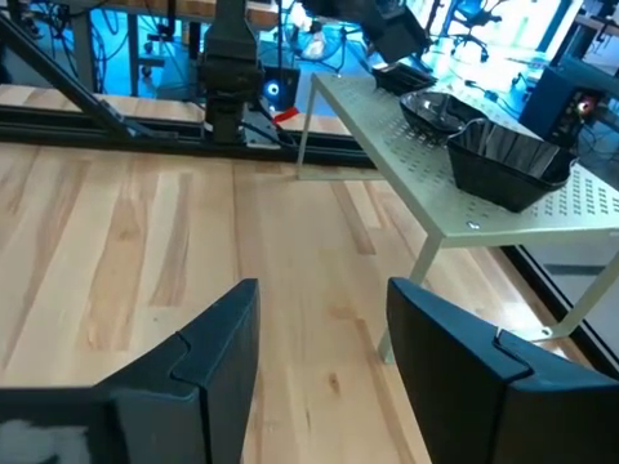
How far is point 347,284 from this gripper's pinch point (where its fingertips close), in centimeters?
35.2

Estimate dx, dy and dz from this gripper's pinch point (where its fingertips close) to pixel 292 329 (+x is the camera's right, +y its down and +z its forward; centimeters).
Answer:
(-2.3, 7.4, 28.6)

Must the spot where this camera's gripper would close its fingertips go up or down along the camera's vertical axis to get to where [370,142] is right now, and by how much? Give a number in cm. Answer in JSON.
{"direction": "up", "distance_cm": 10.1}

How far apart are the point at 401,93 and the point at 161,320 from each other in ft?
1.20

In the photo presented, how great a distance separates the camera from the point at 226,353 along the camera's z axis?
6.9 centimetres

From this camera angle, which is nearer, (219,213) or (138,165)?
(219,213)

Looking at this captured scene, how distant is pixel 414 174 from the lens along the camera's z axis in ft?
1.17

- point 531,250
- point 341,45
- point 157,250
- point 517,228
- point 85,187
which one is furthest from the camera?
point 341,45

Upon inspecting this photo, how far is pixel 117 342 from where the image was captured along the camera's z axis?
13.65 inches

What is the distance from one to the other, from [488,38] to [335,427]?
549.1 centimetres

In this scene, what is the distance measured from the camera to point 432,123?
39.1 cm

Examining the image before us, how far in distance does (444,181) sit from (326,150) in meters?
0.32

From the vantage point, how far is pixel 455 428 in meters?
0.07

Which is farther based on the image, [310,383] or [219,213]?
[219,213]

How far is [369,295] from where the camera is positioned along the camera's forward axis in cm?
45.0

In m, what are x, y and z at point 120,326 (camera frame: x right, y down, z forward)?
(-0.165, 0.083, 0.359)

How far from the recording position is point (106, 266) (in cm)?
41.0

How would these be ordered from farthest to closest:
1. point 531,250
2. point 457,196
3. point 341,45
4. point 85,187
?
1. point 341,45
2. point 531,250
3. point 85,187
4. point 457,196

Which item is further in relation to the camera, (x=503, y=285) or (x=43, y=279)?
(x=503, y=285)

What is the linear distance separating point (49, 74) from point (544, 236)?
1.844 ft

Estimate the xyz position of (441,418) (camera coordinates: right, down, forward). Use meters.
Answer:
(0.024, 0.035, 0.079)

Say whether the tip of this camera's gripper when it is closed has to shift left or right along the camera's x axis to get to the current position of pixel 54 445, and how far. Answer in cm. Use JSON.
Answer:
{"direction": "left", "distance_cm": 2.8}

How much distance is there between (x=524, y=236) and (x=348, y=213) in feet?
0.89

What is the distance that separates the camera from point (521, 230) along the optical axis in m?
0.32

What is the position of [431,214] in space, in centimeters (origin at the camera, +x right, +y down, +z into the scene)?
(8.9, -1.3, 31.0)

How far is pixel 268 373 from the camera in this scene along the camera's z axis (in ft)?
1.16

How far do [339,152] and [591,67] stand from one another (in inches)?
141.17
